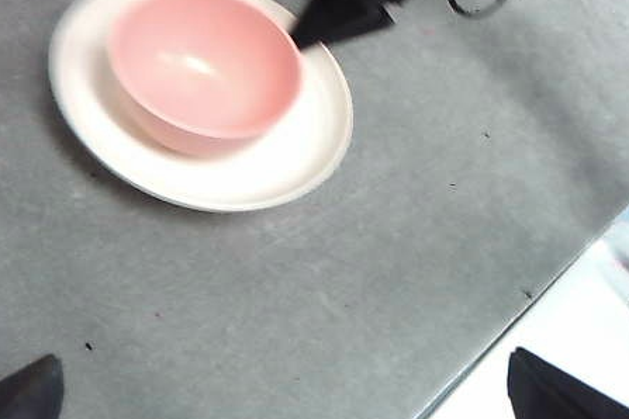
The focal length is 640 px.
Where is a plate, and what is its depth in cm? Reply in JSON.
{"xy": [251, 168], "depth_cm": 46.0}
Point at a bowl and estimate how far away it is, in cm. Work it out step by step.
Location: (203, 68)
Opposite edges: (135, 1), (265, 131)
Apparent size = sqrt((265 - 135)**2 + (131 - 1)**2) = 184 px
True size ~ 12.7 cm
Distance from the camera = focal length * true size / apparent size = 640 * 12.7 / 184 = 44.2 cm
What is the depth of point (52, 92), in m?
0.457
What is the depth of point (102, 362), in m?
0.363
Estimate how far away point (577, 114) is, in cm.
64.3
